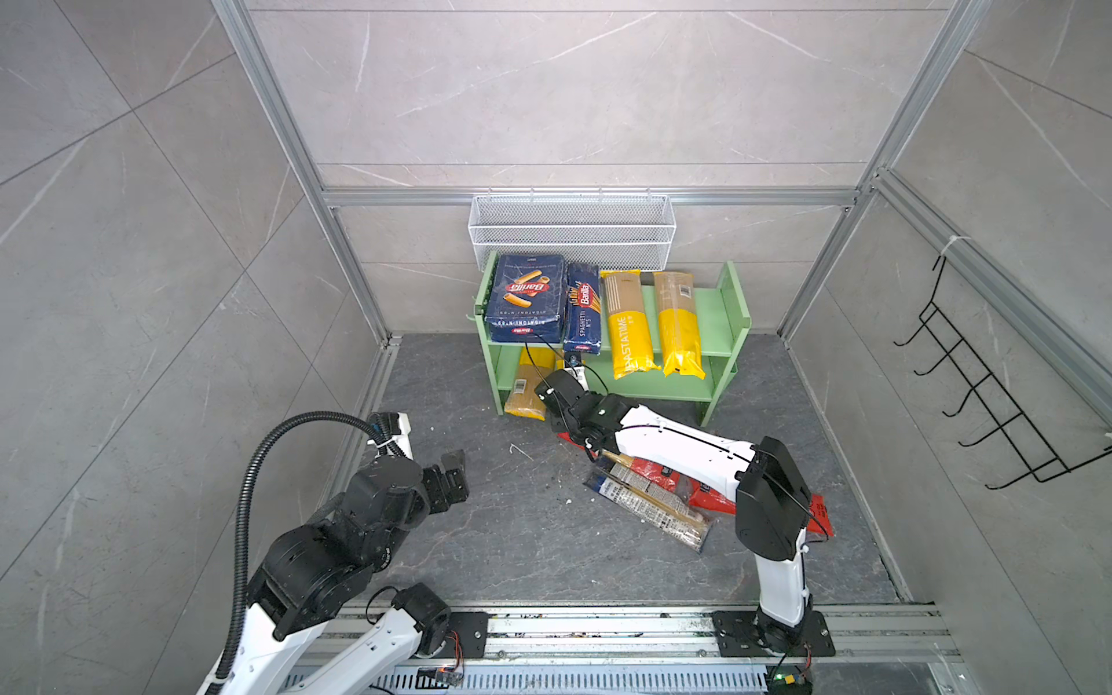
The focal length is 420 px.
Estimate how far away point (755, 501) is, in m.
0.470
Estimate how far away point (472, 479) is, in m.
0.943
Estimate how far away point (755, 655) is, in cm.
72.7
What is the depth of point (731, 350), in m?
0.816
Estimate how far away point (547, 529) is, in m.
0.873
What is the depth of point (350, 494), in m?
0.424
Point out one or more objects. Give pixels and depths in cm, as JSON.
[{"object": "yellow spaghetti bag", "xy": [681, 340], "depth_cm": 80.0}, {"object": "yellow spaghetti bag with lettering", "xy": [632, 348], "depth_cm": 78.7}]
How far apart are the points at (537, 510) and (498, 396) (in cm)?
26.8
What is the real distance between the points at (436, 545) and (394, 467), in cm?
49.7
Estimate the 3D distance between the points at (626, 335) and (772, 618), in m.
0.511
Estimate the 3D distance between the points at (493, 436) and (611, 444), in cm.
46.9
